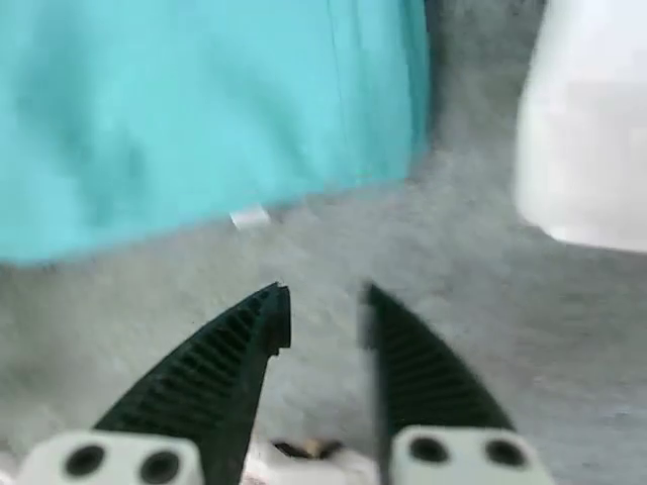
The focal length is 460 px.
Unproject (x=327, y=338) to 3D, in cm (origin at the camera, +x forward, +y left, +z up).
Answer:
(21.9, -0.4, -4.8)

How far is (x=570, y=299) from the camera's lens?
0.643 ft

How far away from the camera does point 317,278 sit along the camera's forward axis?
19.7 centimetres

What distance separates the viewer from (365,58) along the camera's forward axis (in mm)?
145

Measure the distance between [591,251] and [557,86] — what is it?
9.2 centimetres

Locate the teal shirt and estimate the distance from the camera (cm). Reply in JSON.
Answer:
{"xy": [181, 112], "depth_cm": 15.8}

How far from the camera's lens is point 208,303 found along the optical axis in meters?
0.21

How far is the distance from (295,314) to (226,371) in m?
0.11

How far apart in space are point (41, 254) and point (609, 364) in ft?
0.86

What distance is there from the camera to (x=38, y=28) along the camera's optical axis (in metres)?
0.14

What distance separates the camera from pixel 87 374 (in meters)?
0.24

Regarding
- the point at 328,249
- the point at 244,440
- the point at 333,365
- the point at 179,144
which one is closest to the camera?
the point at 244,440

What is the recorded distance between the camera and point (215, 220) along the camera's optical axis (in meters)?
0.18

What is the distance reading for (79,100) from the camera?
0.16 m

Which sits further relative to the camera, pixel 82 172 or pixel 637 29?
pixel 82 172

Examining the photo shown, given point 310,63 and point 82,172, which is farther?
point 82,172

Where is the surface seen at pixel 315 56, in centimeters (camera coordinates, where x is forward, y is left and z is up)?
(14.5, 0.1, 5.7)

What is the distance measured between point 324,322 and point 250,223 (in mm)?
62
